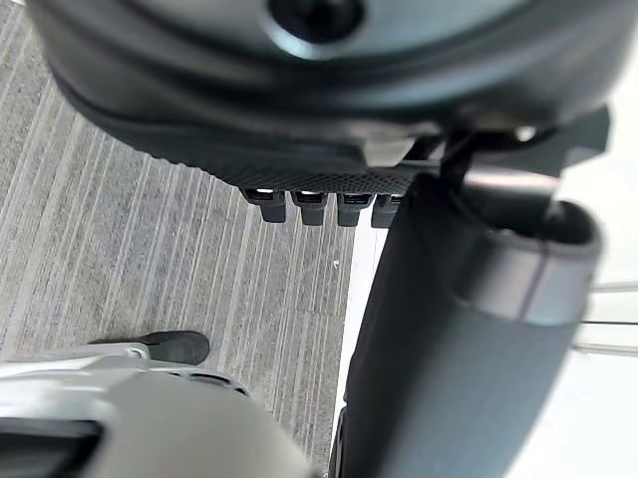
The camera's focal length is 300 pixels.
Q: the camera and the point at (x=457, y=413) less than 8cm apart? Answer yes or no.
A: yes
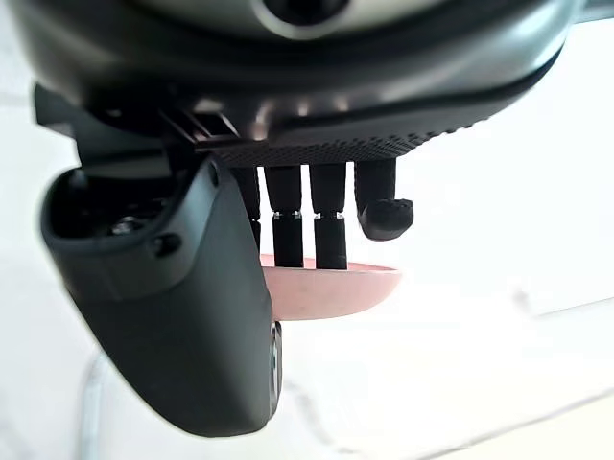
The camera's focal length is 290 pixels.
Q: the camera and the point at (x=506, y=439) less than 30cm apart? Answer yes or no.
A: no
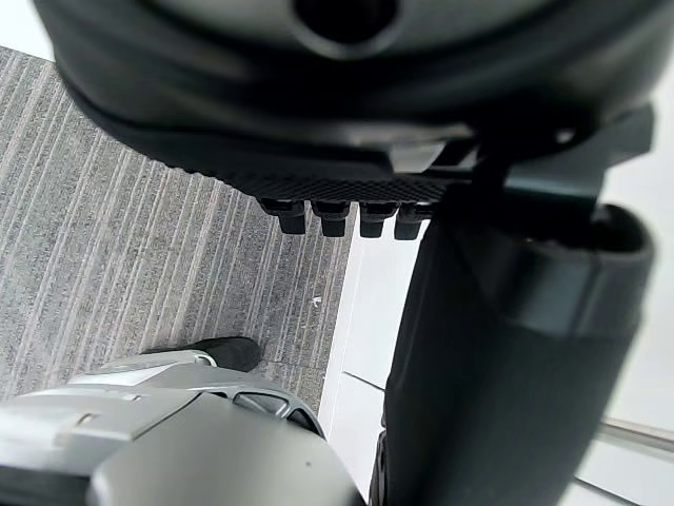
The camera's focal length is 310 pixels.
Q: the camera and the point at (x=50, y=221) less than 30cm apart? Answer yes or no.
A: no
